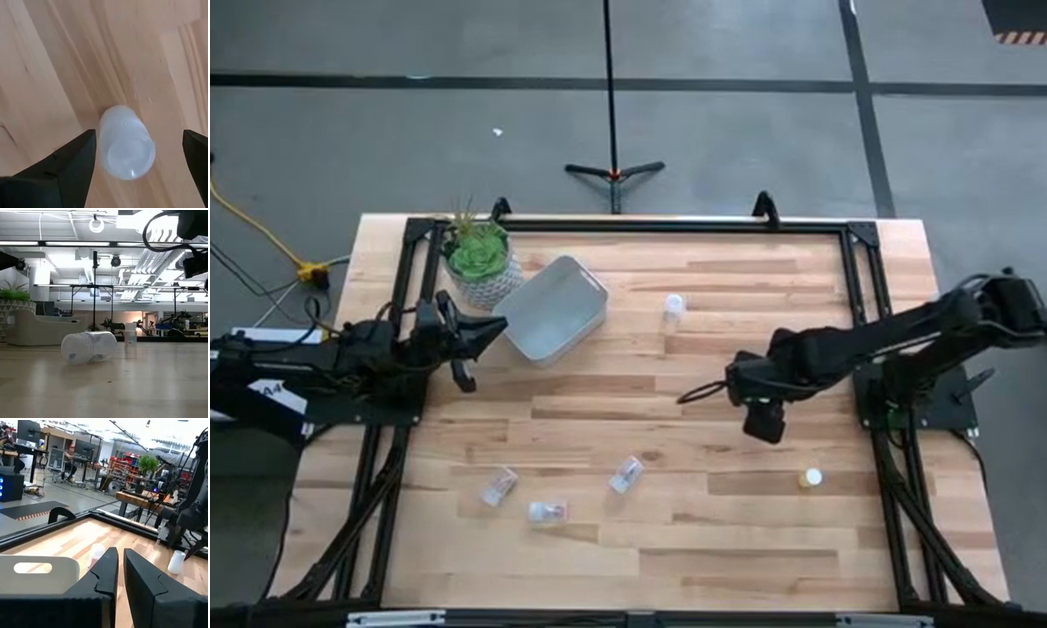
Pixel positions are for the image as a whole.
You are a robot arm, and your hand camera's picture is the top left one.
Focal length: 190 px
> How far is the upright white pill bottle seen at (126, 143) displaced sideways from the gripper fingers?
left: 0.9 cm
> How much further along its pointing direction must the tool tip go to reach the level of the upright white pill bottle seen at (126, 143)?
0.8 cm
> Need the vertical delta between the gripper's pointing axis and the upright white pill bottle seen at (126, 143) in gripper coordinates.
down: 1.0 cm
